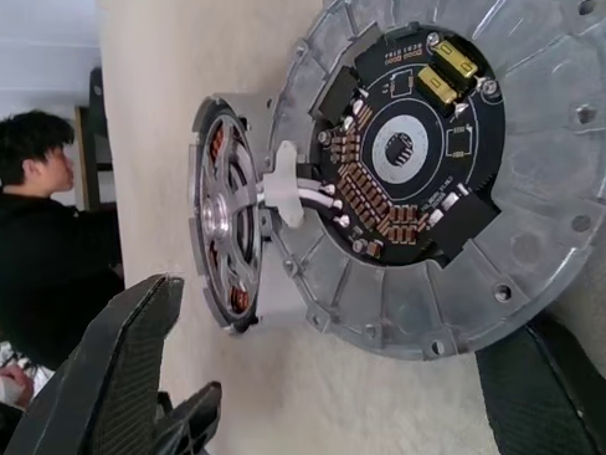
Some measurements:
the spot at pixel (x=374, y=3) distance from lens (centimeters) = 11.1
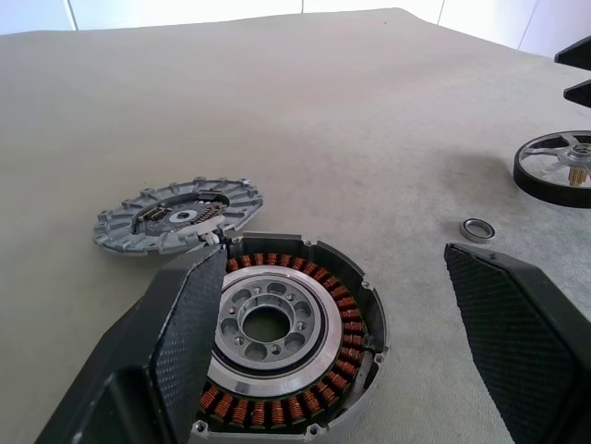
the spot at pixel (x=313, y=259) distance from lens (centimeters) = 16.6
